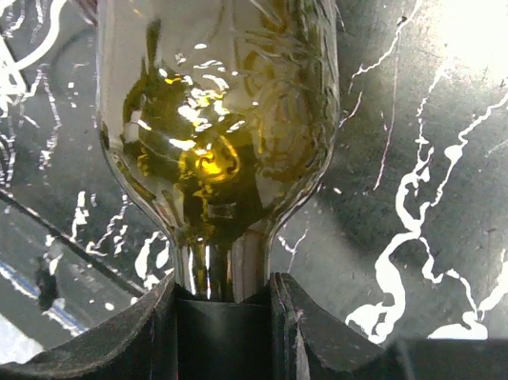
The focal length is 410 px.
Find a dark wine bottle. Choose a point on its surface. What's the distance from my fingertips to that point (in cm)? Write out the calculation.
Where the fingertips would meet: pixel (228, 281), depth ≈ 14.9 cm
Dark wine bottle: pixel (217, 69), depth ≈ 10.4 cm
Ahead = object depth - fingertip depth = 10.4 - 14.9 = -4.5 cm
Right of the fingertips ≈ 0.0 cm
Down from the fingertips ≈ -5.9 cm
Distance = √(ahead² + right² + down²) = √((-4.5)² + 0.0² + (-5.9)²) = 7.4 cm
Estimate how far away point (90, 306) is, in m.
0.34
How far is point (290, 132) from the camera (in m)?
0.11
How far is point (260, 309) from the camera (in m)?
0.12
